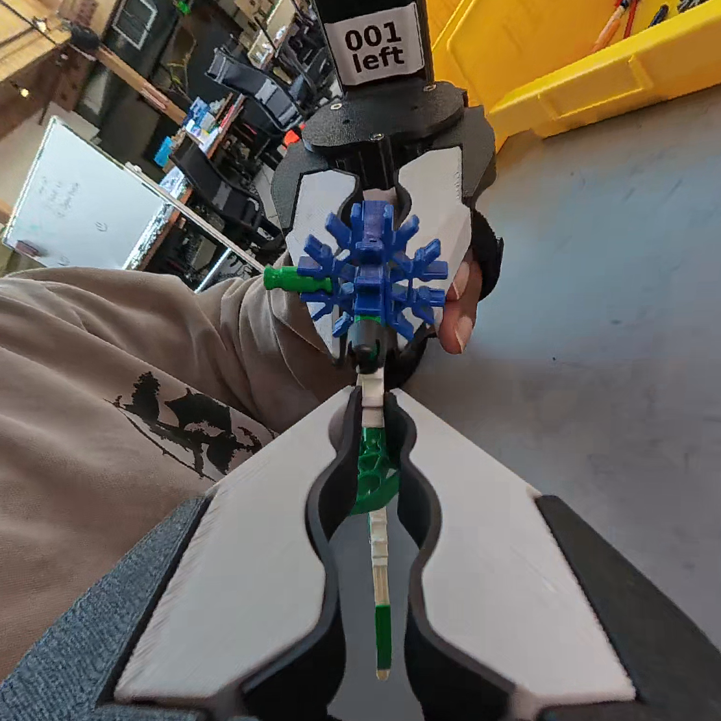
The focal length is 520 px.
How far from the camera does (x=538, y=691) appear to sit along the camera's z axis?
0.06 metres

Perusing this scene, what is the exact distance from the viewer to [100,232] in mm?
3224

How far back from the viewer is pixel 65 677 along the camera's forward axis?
0.198ft

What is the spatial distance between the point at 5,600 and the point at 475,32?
0.49 meters

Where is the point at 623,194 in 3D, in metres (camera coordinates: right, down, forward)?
(0.161, -0.095, 0.335)

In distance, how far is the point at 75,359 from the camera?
401 millimetres

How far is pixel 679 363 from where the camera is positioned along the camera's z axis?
9.17 inches

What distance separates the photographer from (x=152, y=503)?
0.35 meters

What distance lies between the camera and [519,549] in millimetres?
79

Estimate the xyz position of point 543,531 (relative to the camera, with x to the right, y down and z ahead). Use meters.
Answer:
(0.031, 0.030, 0.084)

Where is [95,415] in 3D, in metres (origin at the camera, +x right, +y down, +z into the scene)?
(-0.185, 0.044, 0.371)

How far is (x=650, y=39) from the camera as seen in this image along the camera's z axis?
309 mm

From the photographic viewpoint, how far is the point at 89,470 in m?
0.34
